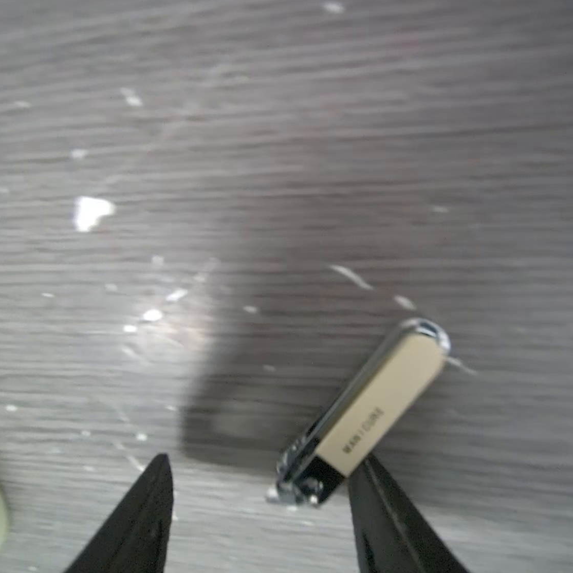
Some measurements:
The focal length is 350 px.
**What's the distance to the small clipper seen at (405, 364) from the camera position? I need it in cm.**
roughly 8.1 cm

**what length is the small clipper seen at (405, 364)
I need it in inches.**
roughly 2.5 in

